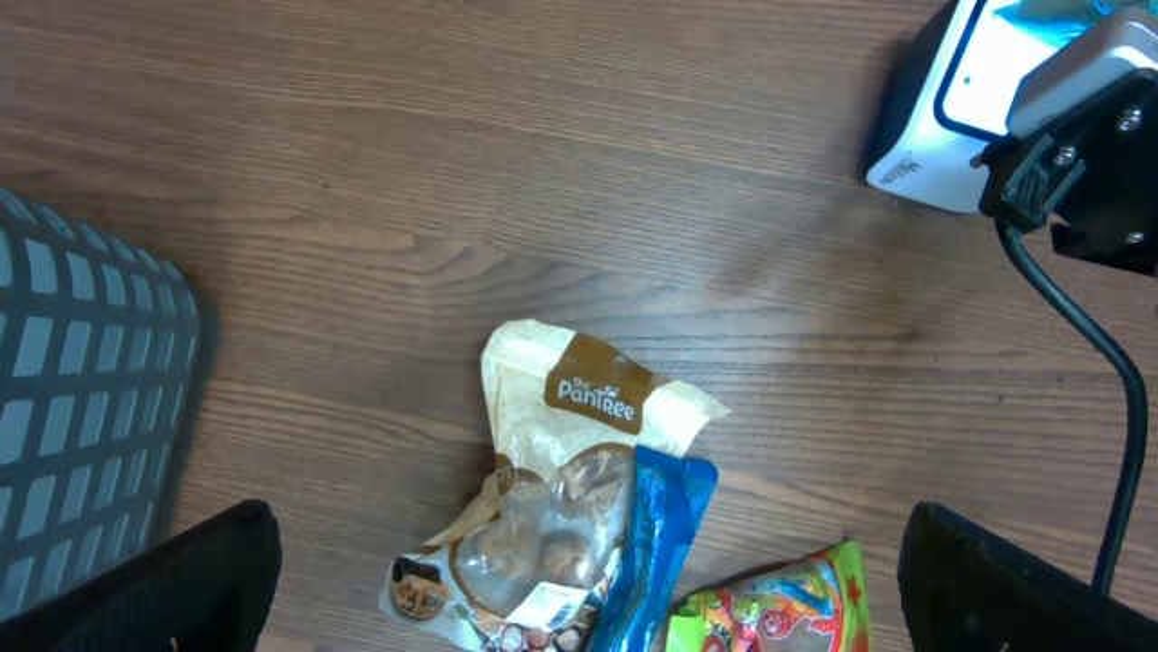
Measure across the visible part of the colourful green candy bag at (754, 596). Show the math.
Real size ≈ 11.7 cm
Edges: (690, 596), (865, 596)
Size in pixels = 865 - 690 = 175 px
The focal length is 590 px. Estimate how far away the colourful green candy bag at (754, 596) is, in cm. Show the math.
Distance from the camera = focal length * real size / size in pixels = 590 * 11.7 / 175 = 39.4 cm
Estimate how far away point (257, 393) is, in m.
0.405
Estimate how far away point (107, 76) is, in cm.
41.8
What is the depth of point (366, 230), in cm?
41.4
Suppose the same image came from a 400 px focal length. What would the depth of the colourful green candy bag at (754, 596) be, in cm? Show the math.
Distance from the camera = focal length * real size / size in pixels = 400 * 11.7 / 175 = 26.7 cm
